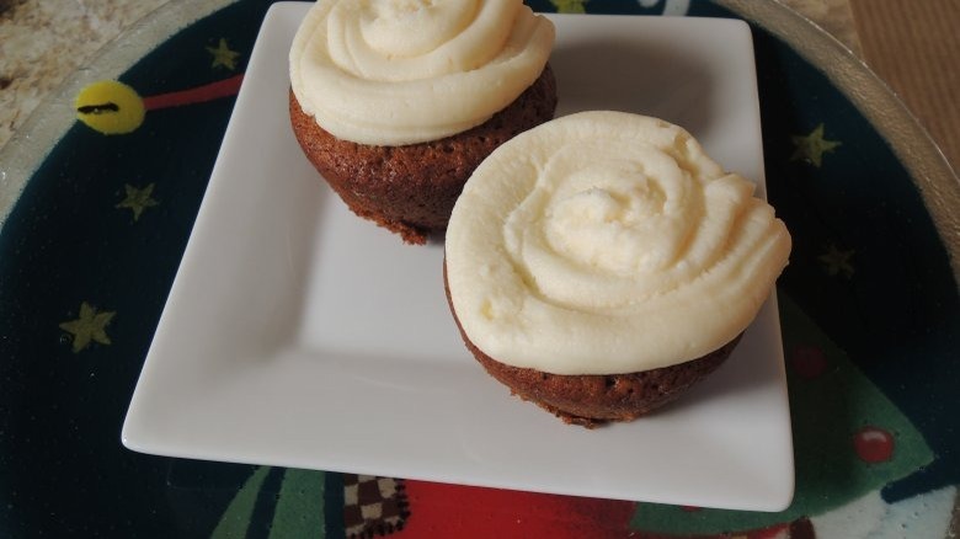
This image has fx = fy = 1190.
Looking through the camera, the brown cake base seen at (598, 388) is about 25.1 cm away.
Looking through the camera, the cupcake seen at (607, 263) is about 24.7 cm away.
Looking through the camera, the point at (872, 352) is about 28.7 cm away.
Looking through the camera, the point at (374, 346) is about 29.1 cm away.
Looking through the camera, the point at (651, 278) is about 24.3 cm away.
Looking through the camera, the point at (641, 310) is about 24.3 cm away.
